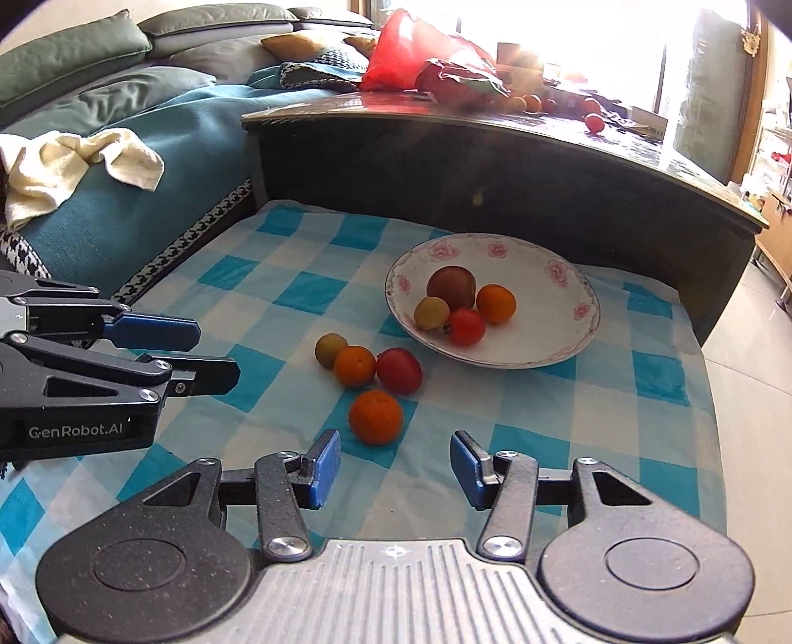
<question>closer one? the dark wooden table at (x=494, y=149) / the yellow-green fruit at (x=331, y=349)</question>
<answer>The yellow-green fruit.</answer>
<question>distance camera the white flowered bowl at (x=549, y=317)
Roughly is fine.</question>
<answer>30 centimeters.</answer>
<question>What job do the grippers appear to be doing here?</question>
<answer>They seem to be moving small round fruits between the checkered cloth and the plate.</answer>
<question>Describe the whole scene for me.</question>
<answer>Two robot grippers are over a blue and white checkered cloth, where several round fruits lie near a white plate with pink flowers that holds more fruit. Behind the cloth is a dark table with a red plastic bag and other items on it. A teal sofa with cushions is on the left, and bright light comes in from the back.</answer>
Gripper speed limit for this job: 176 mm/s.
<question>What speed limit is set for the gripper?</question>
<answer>176 mm/s</answer>
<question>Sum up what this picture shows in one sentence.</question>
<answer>Robot grippers are positioned over a checkered cloth with colorful round fruits and a flowered plate, in a room with a sofa and a dark table.</answer>
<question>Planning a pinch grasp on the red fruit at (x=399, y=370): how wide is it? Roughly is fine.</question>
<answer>3 centimeters.</answer>
